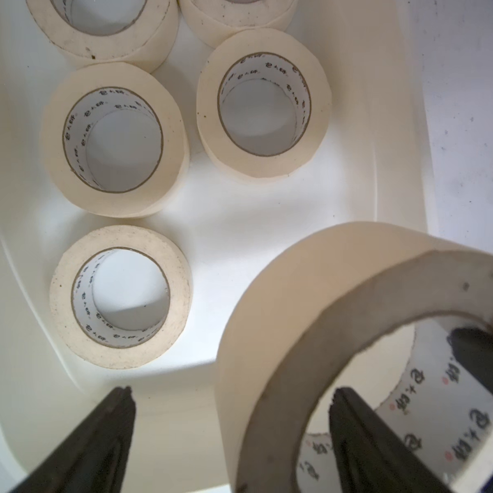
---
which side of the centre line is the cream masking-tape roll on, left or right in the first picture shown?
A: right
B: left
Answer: B: left
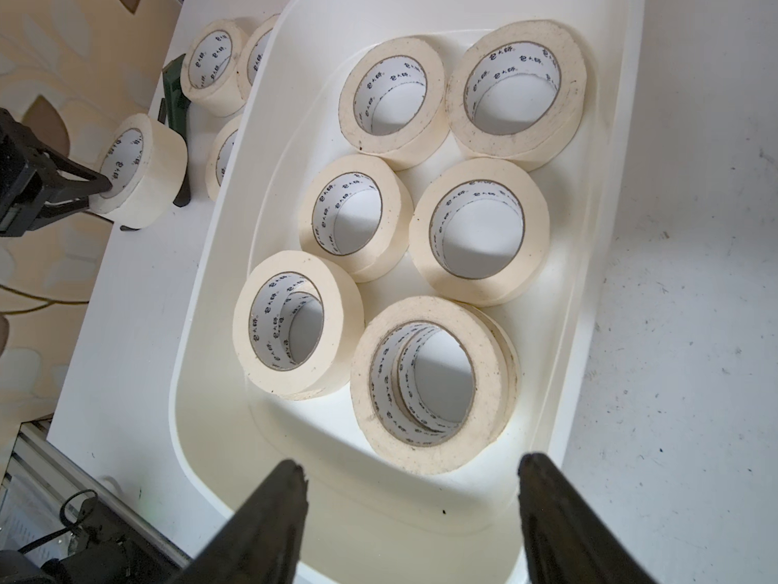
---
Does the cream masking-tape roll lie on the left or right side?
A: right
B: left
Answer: A: right
